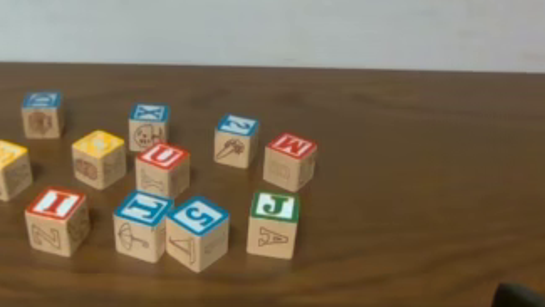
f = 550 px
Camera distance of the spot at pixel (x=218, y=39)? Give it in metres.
about 0.601 m
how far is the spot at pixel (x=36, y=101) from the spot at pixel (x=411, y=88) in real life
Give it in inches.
about 15.0 in
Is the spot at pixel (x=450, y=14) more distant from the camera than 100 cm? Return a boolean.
false
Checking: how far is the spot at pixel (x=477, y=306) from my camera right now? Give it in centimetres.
about 33.8 cm
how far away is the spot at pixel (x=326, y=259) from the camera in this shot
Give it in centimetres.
about 35.8 cm
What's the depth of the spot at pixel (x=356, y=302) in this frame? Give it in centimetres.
about 33.0 cm
